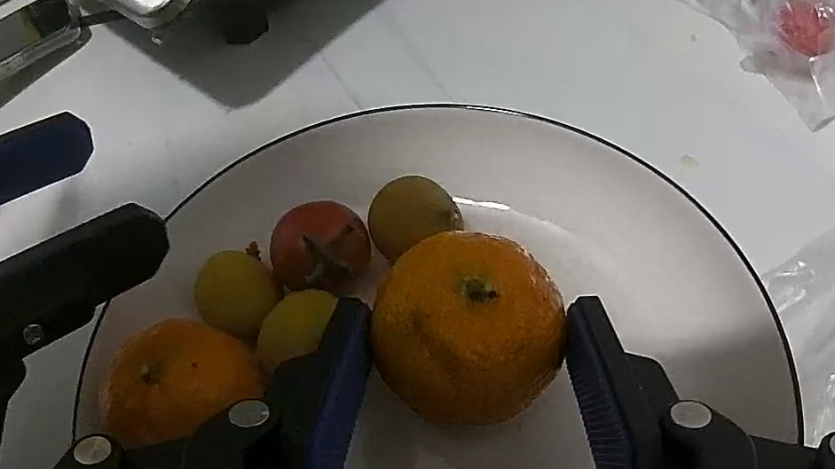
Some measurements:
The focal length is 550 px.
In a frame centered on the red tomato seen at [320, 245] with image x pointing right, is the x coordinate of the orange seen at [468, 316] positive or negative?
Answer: Positive
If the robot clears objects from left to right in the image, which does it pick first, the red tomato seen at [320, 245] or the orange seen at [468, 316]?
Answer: The red tomato
